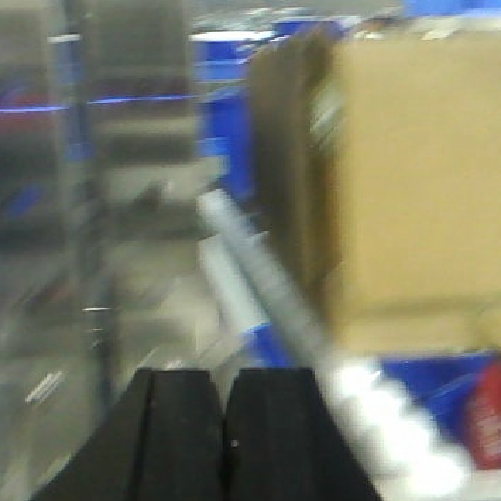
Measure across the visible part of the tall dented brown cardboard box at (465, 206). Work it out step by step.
True size ≈ 18.5 cm
Edge pixels: (463, 32), (467, 345)
Size in the image = sqrt((467 - 463)^2 + (345 - 32)^2) = 313 px
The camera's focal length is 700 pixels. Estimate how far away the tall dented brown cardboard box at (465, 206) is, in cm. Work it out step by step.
Depth = focal length * true size / size in the image = 700 * 18.5 / 313 = 41.4 cm
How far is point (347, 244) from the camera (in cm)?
39.5
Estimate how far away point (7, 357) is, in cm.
34.5
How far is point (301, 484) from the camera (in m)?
0.081
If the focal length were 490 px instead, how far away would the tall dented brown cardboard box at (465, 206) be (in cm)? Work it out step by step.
Depth = focal length * true size / size in the image = 490 * 18.5 / 313 = 29.0 cm
